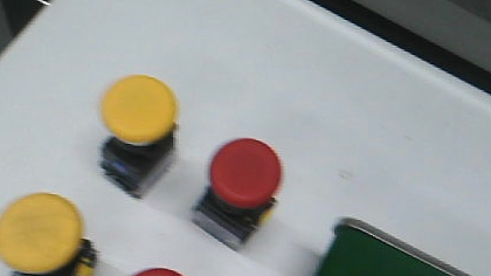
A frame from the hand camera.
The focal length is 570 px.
grip width for the yellow button at column 138, row 109 (centimetres)	3.6
the red button at column 244, row 168 z-depth (centimetres)	28.3
the red button at column 244, row 168 width (real) (centimetres)	3.5
distance from camera to the yellow button at column 138, row 109 (centimetres)	28.4
